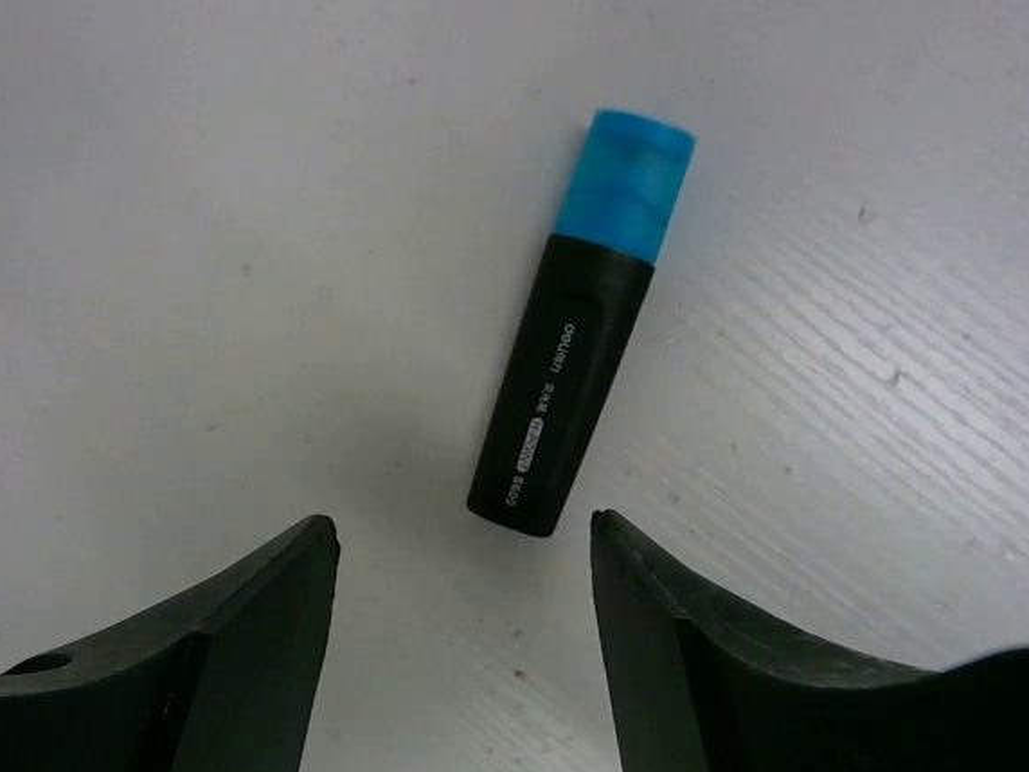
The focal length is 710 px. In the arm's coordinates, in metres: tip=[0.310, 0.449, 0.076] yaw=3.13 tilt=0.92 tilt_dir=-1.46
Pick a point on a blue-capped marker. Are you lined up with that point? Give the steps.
Blue-capped marker: at (598, 265)
Going straight down, the gripper lands at: (487, 516)
Offset right in the picture ~ 0.029 m
Offset up in the picture ~ 0.060 m
Picture right, in the arm's axes = (cos(yaw), sin(yaw)) = (cos(3.13), sin(3.13)) = (-1.000, 0.012)
Picture up, in the arm's axes = (-sin(yaw), cos(yaw)) = (-0.012, -1.000)
Move = offset right * picture right + offset up * picture up = 0.029 * (-1.000, 0.012) + 0.060 * (-0.012, -1.000) = (-0.030, -0.060) m
New position = tip + move = (0.310, 0.449) + (-0.030, -0.060) = (0.280, 0.389) m
Distance to move = sqrt((-0.030)**2 + (-0.060)**2) = 0.067 m
Lined up (within 0.02 m)? 0.067 >= 0.02, so no
